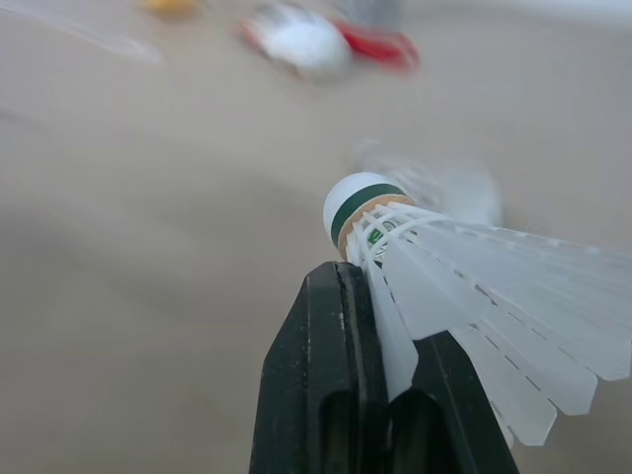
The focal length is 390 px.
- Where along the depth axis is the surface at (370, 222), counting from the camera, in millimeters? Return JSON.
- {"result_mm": 98}
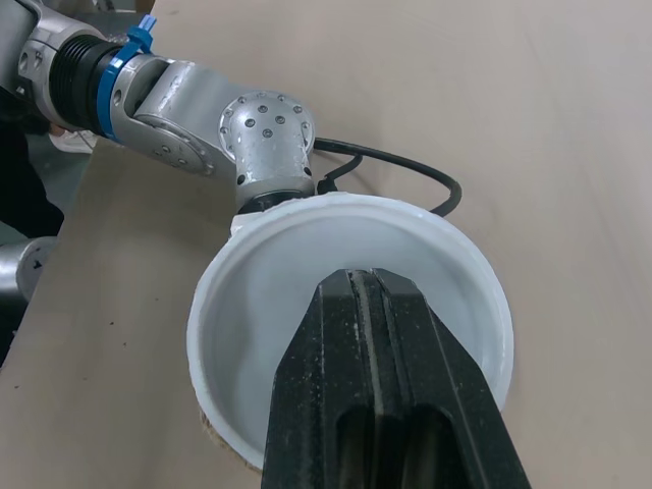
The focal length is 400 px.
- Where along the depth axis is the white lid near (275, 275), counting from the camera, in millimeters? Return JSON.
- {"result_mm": 100}
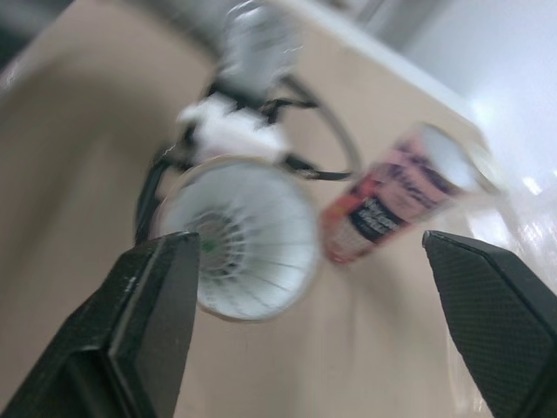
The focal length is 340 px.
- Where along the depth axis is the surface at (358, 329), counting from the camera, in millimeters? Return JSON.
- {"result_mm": 327}
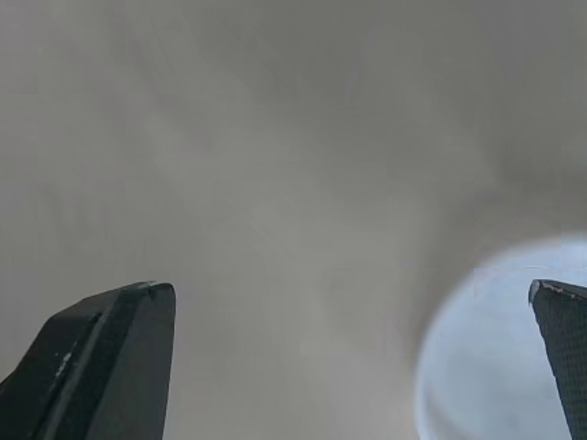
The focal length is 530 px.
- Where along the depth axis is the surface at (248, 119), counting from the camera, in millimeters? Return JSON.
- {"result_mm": 135}
